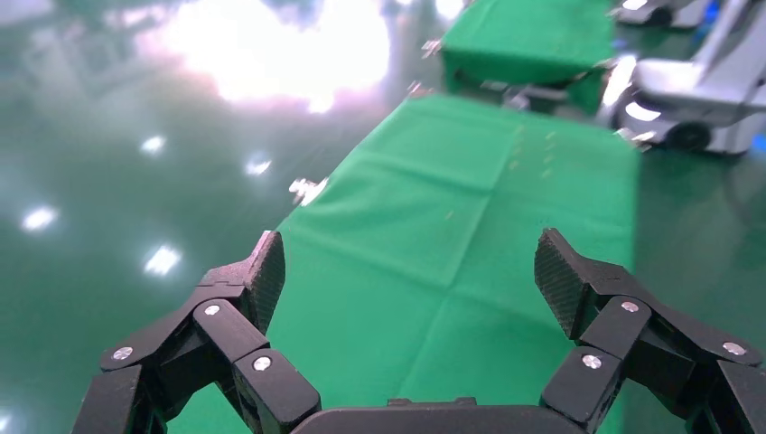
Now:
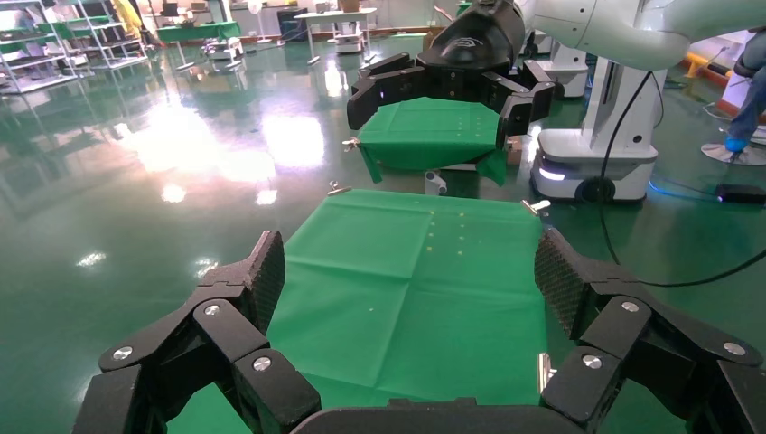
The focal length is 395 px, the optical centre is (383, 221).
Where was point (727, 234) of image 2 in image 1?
out of view
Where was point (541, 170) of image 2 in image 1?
[628, 107]
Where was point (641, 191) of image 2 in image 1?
[745, 144]
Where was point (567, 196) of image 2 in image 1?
[656, 139]
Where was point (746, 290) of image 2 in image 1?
out of view
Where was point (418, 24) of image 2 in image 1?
out of view
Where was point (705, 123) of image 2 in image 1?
out of view
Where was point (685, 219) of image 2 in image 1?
out of view
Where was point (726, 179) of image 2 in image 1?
out of view
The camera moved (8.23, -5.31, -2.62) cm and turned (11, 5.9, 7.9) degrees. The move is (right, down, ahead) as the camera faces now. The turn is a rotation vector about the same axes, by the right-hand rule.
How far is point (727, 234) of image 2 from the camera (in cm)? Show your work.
Match in image 1: out of view, so can't triangulate
Depth ≈ 215.9 cm
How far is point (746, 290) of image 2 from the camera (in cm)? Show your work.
Match in image 1: out of view, so can't triangulate
Depth ≈ 176.2 cm
